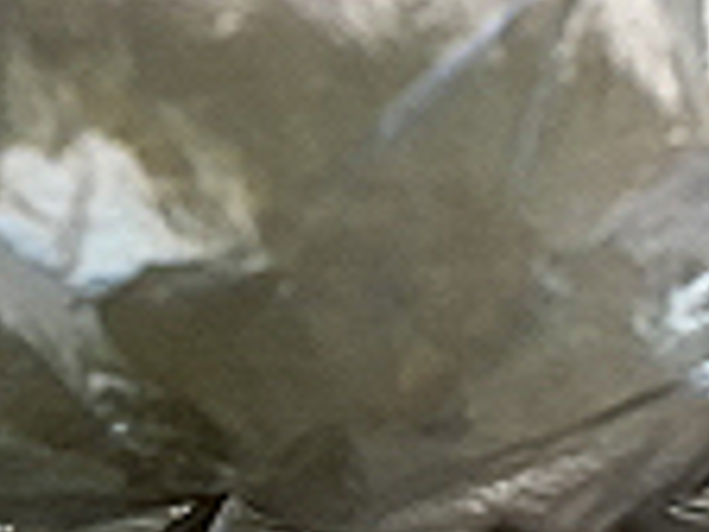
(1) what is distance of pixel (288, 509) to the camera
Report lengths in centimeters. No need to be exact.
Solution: 12 centimeters
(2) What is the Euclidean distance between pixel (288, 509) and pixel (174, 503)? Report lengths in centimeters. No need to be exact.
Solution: 2 centimeters
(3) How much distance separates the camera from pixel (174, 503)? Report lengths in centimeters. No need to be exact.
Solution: 11 centimeters
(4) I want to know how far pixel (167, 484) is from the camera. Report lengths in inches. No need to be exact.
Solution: 4 inches
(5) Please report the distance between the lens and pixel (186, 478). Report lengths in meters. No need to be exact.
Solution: 0.11 meters
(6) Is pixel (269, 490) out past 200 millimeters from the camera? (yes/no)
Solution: No
